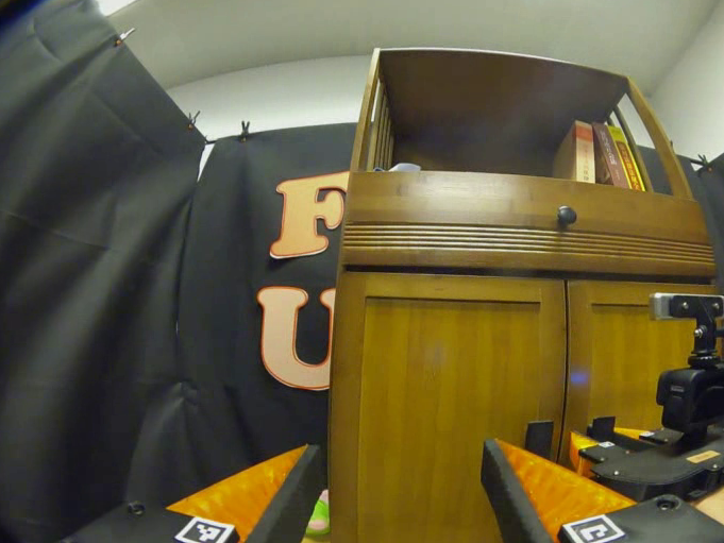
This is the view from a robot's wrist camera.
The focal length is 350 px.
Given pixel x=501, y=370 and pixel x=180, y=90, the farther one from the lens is pixel x=180, y=90.
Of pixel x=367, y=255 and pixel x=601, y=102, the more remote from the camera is pixel x=601, y=102.
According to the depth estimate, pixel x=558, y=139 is 0.752 m from the camera.
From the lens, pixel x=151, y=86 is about 0.784 m away.
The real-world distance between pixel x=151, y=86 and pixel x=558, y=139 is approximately 1.250 m.
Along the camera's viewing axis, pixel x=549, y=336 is 0.350 m out.
